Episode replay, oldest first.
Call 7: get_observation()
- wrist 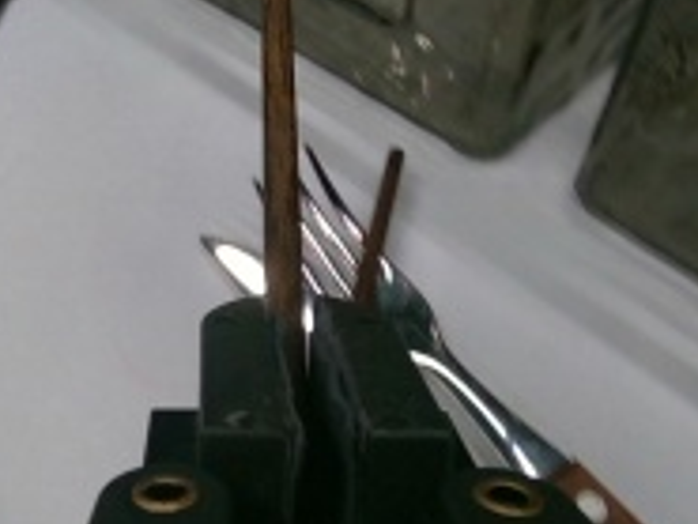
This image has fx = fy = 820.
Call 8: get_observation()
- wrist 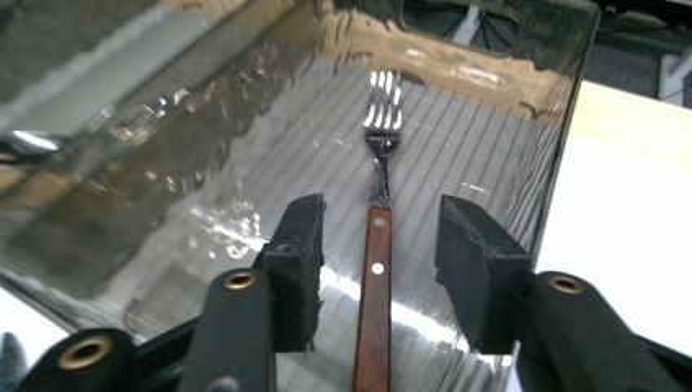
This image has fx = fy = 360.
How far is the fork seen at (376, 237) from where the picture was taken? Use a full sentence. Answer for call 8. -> The distance from the camera to the fork seen at (376, 237) is 18.8 centimeters.
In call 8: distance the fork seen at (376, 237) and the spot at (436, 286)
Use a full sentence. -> The distance separating the fork seen at (376, 237) and the spot at (436, 286) is roughly 4.0 centimeters.
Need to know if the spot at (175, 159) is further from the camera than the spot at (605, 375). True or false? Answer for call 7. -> true
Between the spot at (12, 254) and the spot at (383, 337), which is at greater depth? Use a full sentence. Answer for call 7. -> Of the spot at (12, 254) and the spot at (383, 337), the one farther from the camera is the spot at (12, 254).
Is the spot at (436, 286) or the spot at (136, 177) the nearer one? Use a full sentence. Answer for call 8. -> Between the spot at (136, 177) and the spot at (436, 286), the nearer to the camera turns out to be the spot at (136, 177).
